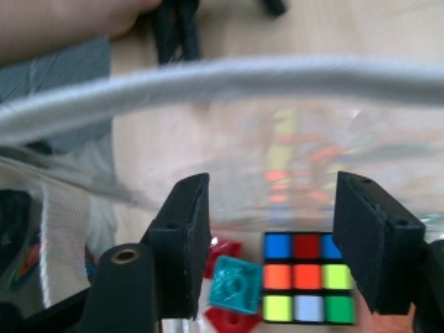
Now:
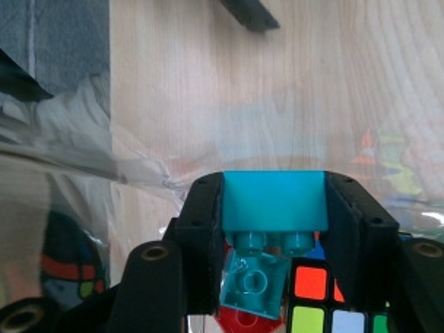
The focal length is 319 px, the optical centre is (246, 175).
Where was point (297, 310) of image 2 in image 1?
[268, 299]
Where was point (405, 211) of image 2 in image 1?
hidden
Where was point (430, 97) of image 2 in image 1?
[365, 130]
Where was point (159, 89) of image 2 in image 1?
[153, 143]
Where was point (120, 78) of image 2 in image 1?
[121, 136]
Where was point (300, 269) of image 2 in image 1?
[269, 266]
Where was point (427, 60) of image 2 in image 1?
[359, 103]
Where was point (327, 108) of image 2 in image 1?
[287, 146]
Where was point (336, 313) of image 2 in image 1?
[299, 297]
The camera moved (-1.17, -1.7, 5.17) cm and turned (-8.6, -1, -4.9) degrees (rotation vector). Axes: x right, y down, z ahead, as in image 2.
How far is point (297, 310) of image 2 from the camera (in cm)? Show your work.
Same point in image 1: (268, 299)
Lens distortion: small
Without the rotation = (268, 299) rotated by (8.6, 1, 4.9) degrees = (264, 248)
Parallax in y = 248 - 310 = -62 px
Pixels from centre = 248 - 175 = 73 px
Depth = (focal length * move down - pixels from centre * move ahead) / parallax = (319 * (-1.7) - 73 * 5.17) / (-62) = (-542.3 - 377.41) / (-62) = -919.71 / (-62) = 14.8 cm
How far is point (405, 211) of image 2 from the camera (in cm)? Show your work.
Same point in image 1: hidden, so can't triangulate
Depth by eye: about 20.5 cm
